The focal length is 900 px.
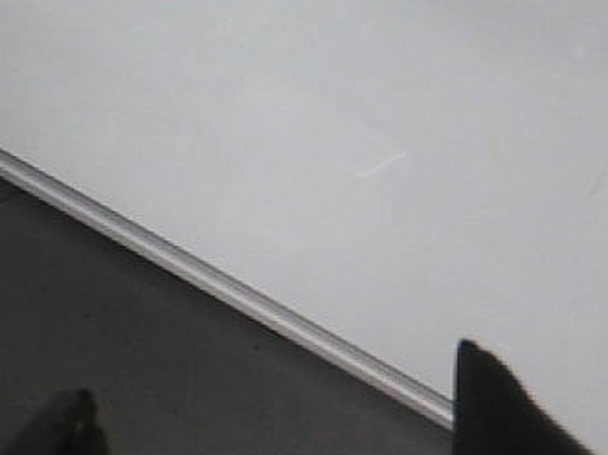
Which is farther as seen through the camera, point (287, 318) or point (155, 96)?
point (287, 318)

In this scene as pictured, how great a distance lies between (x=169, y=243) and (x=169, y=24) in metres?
0.124

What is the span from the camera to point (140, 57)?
44.1 cm

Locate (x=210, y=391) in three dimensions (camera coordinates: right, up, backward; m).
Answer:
(-0.122, -0.213, -1.176)

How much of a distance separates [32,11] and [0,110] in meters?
0.066

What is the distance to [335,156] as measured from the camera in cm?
43.0

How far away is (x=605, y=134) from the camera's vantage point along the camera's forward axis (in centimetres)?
37.9

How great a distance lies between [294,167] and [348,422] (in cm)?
79.5

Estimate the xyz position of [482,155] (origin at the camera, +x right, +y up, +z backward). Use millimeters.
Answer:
(79, 32, -403)

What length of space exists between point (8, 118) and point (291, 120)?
16.8cm

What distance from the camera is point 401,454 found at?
46.34 inches

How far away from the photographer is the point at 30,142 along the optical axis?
49.4cm

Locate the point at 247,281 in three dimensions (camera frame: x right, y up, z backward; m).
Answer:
(-0.031, -0.029, -0.485)

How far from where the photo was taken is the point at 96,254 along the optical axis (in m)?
1.220

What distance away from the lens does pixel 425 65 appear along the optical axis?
15.44 inches

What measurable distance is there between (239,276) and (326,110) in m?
0.113

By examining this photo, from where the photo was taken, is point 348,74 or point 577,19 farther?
point 348,74

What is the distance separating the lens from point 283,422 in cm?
117.3

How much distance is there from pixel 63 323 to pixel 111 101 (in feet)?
2.572

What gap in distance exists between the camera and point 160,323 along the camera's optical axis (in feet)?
3.931

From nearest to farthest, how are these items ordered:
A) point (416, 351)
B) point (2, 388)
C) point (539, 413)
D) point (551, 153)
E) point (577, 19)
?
point (539, 413), point (577, 19), point (551, 153), point (416, 351), point (2, 388)

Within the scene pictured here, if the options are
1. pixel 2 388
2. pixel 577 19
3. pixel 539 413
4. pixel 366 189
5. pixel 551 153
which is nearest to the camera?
pixel 539 413

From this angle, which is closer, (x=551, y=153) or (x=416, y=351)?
(x=551, y=153)
